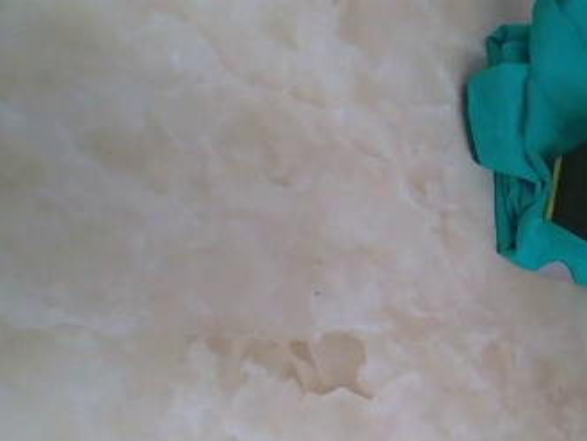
Could you estimate how far the spot at <573, 432> is from the camera (m)? Answer in a sentence.
The depth is 0.365 m.
Could you estimate how far the t-shirt at <564, 84> is from the camera (m)? Answer in a sentence.
The depth is 0.373 m.
Could you estimate how far the spot at <365, 239> is from the camera (m)? Answer in a sentence.
The depth is 0.311 m.
Could you estimate how far the spot at <8, 381> is from the camera (m)? Answer in a sentence.
The depth is 0.205 m.
Could you estimate how far the spot at <566, 317> is from the camera (m)? Answer in a sentence.
The depth is 0.395 m.
Could you estimate how far the spot at <554, 93> is from the camera (m)? Answer in a sentence.
The depth is 0.370 m.
